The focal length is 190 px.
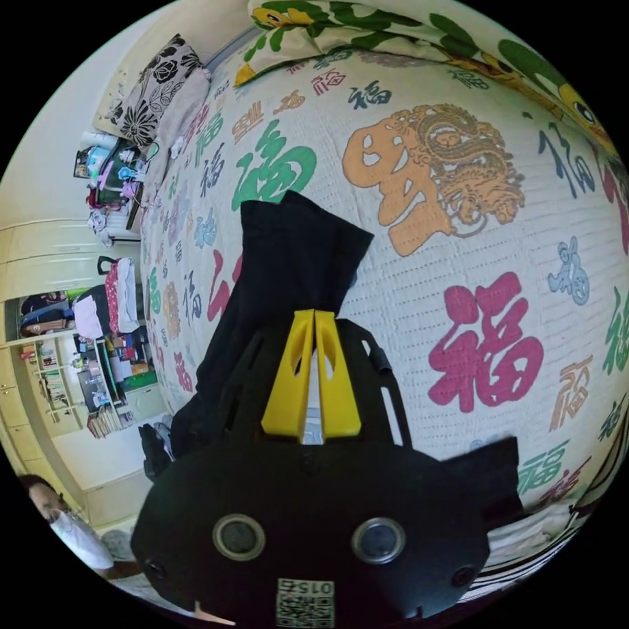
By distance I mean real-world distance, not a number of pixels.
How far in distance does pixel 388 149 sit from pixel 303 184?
96 mm

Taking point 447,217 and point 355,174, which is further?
point 355,174

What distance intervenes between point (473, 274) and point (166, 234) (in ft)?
2.180

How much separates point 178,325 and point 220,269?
0.815 ft

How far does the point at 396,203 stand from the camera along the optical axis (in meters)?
0.140

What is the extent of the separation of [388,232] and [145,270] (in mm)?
897

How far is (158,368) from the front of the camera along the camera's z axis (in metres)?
0.650

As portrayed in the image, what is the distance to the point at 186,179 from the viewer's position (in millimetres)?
349

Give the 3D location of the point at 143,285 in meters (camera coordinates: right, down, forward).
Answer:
(-0.749, -0.129, 0.647)

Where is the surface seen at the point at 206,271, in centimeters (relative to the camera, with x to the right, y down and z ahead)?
(-18.4, -7.4, 29.3)

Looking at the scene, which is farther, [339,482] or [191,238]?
[191,238]

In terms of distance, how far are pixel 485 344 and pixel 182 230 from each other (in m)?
0.537

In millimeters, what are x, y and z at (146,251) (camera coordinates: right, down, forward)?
(-692, -262, 592)

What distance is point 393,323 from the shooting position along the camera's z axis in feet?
0.504

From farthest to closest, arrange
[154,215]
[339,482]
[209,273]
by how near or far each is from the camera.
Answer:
[154,215], [209,273], [339,482]

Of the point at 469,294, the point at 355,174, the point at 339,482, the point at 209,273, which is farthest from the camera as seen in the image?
the point at 209,273

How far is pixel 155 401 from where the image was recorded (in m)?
1.563

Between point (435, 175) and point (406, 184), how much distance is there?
28 mm

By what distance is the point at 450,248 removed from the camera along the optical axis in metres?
0.124

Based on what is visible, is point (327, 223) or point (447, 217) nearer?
point (447, 217)

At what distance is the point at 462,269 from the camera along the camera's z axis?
0.120 meters

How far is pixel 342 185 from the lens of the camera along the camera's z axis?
16.1 centimetres

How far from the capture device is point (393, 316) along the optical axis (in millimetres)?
153
